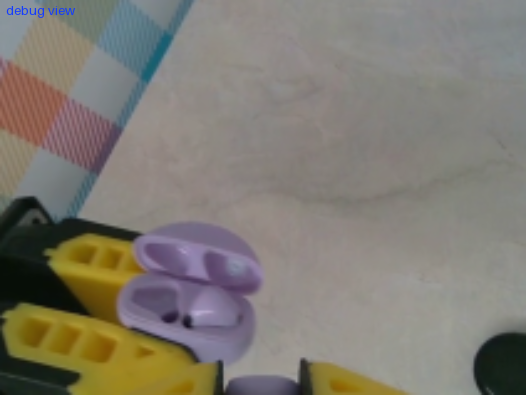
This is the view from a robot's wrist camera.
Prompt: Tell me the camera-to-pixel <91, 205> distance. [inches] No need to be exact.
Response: about 26 inches

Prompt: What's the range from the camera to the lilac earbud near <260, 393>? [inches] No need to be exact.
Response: about 3 inches

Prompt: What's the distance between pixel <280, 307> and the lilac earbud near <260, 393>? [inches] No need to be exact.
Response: about 12 inches

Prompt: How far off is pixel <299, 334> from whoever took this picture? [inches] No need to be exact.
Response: about 15 inches

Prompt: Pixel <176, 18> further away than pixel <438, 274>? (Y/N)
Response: Y

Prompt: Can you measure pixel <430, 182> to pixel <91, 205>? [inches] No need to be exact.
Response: about 19 inches

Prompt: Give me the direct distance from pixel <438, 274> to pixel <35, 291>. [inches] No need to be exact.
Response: about 10 inches

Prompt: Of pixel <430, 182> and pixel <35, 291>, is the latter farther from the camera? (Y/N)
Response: N

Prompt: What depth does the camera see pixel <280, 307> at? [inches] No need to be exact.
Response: about 15 inches

